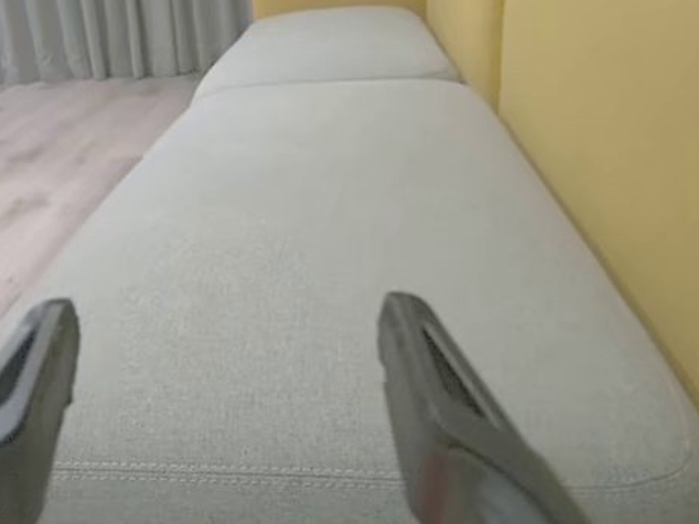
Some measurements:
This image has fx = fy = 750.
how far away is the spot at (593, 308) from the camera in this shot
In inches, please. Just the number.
24.9
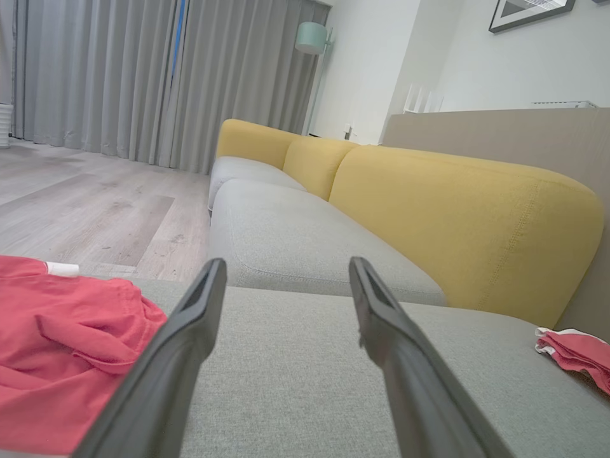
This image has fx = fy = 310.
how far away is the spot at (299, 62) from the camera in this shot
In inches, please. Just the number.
135.7
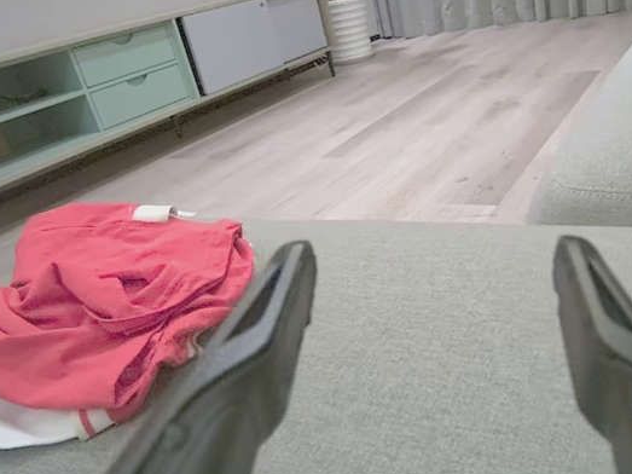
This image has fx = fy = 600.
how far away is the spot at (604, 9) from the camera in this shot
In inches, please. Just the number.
122.6
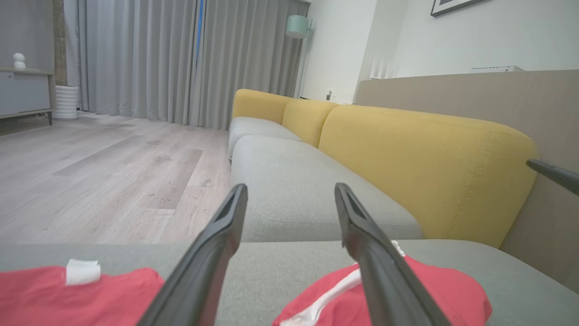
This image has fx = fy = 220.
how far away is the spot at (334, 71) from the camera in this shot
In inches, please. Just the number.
86.1
